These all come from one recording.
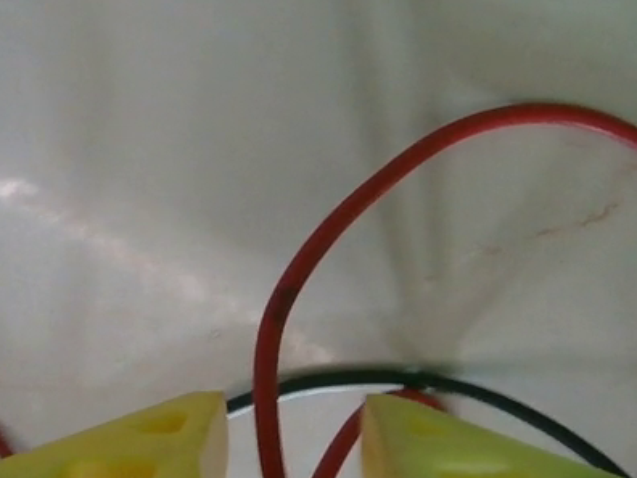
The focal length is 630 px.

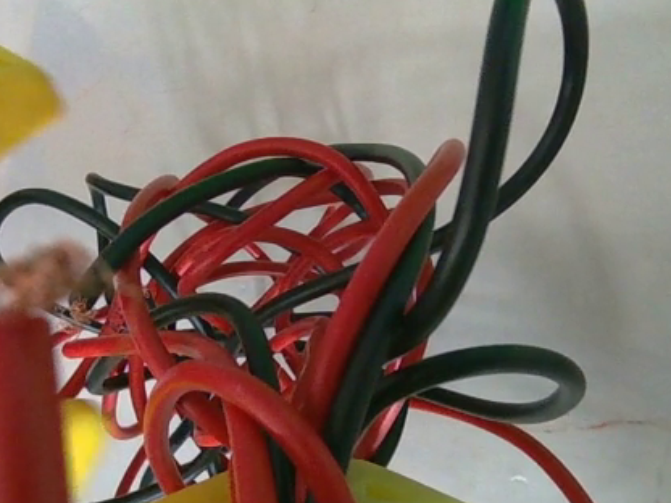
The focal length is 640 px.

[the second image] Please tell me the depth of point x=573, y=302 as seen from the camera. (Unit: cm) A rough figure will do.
Approx. 14 cm.
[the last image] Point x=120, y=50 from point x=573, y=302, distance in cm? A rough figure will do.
Approx. 24 cm.
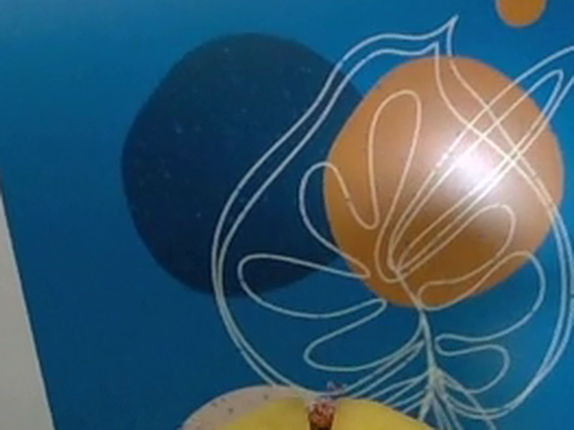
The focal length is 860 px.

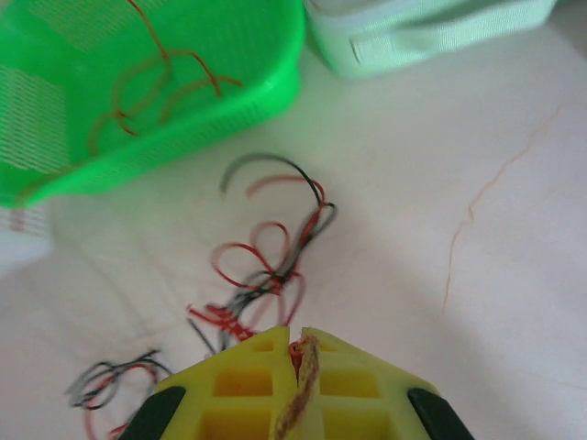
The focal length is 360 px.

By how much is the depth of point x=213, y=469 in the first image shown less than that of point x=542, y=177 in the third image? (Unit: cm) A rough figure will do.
48 cm.
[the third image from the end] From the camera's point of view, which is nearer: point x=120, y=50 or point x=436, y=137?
Point x=436, y=137.
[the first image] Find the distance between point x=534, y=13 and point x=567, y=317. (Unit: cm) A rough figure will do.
Approx. 6 cm.
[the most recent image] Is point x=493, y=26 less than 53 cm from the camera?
Yes.
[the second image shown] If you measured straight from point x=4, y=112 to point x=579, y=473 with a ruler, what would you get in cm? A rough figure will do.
Approx. 17 cm.
